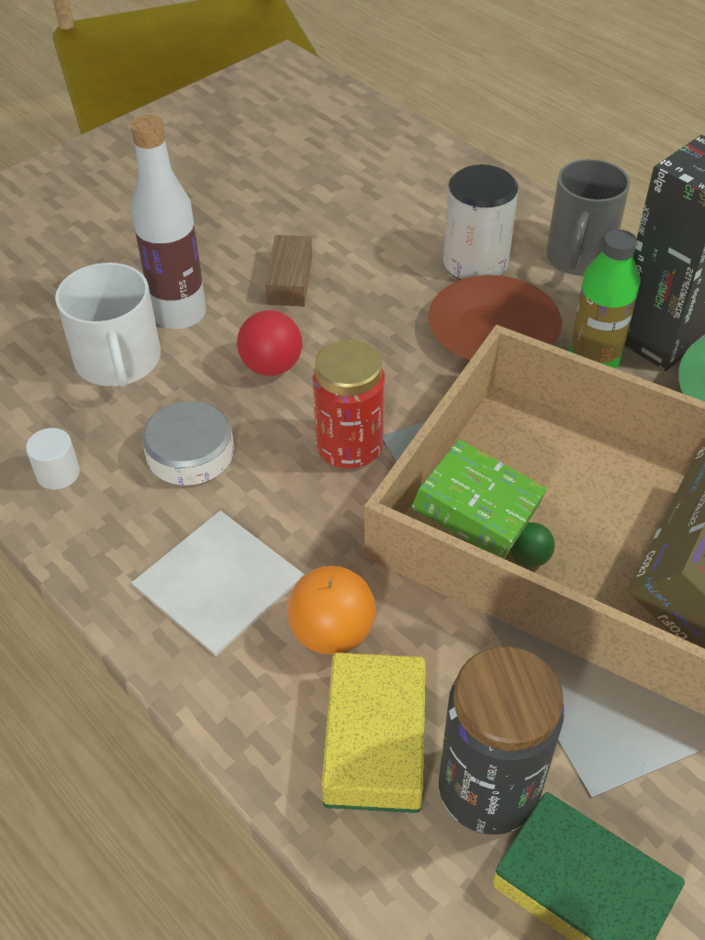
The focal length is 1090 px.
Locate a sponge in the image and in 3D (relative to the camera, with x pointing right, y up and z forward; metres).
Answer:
[585, 878], at (0.163, -0.285, 0.761)

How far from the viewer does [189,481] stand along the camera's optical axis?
1.02m

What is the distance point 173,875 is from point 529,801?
829mm

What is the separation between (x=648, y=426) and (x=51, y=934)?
1.00 m

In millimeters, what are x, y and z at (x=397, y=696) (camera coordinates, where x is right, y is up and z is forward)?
(35, -176, 846)

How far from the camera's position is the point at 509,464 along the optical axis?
1044 millimetres

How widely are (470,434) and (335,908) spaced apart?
1.544 ft

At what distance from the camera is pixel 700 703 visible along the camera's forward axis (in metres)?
0.86

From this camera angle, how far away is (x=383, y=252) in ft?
4.12

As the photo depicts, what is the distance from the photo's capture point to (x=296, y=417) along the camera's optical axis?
108.9 centimetres

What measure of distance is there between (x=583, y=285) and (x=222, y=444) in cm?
38.5

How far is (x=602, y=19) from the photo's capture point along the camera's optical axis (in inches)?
114.90

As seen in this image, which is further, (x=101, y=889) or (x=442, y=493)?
(x=101, y=889)

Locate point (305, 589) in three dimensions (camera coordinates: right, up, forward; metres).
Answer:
(-0.038, -0.097, 0.881)

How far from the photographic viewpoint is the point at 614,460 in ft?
3.43

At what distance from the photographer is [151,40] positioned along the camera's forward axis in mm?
1965

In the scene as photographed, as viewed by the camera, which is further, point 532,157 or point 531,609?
point 532,157

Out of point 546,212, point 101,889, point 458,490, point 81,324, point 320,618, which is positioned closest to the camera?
point 320,618

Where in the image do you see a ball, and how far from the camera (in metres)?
(533, 545), 0.938 metres
